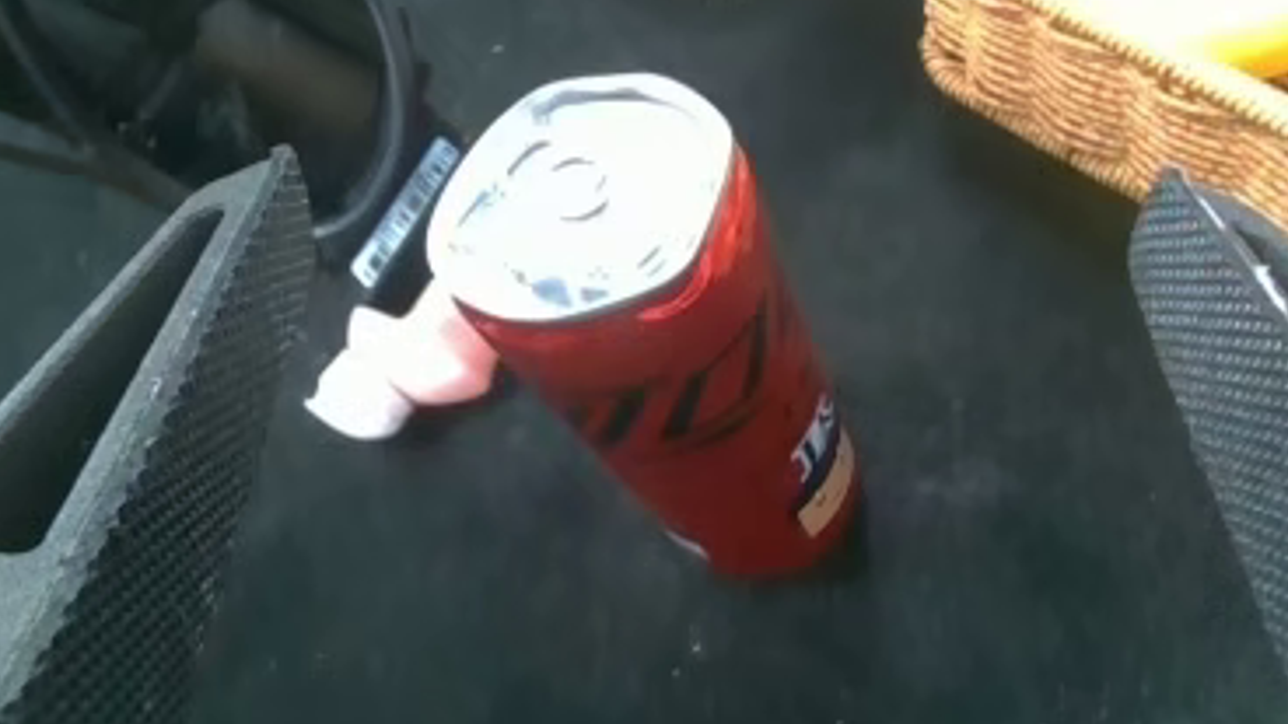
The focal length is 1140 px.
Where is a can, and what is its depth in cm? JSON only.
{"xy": [600, 257], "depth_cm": 19.3}
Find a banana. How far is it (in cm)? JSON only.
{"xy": [1268, 5], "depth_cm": 30.5}
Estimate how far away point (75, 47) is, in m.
0.241
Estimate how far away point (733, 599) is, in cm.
30.2
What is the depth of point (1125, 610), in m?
0.272
